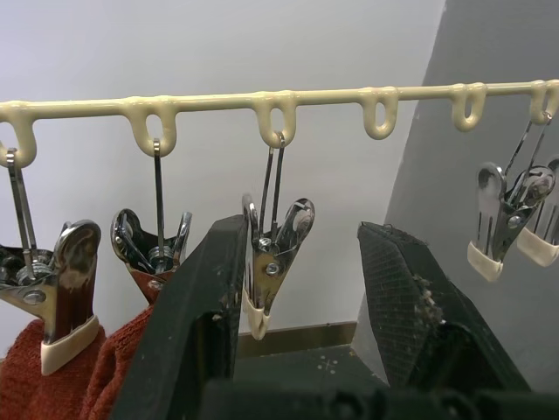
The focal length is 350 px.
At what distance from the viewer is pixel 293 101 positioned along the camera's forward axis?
15.8 cm

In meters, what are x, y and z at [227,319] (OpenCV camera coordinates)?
(-0.010, 0.020, 0.063)

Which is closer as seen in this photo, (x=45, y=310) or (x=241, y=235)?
(x=241, y=235)

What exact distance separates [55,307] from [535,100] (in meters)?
0.26

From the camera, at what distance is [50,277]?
14.5 centimetres

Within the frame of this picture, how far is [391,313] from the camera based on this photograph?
0.253ft

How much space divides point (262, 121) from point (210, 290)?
0.11m

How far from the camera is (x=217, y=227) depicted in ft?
0.30

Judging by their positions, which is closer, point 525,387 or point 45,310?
point 525,387

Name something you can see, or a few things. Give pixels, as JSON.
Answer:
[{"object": "empty metal clip", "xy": [270, 262]}]

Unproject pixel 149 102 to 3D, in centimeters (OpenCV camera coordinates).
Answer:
(-5.6, -4.6, 14.6)

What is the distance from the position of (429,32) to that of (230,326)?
0.90 meters

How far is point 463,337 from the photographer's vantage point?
0.202 feet

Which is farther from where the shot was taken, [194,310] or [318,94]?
[318,94]

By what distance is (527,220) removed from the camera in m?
0.19

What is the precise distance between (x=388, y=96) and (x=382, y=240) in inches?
3.96

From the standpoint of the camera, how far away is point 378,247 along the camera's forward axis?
0.09m

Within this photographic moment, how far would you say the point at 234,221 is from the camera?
0.09 meters
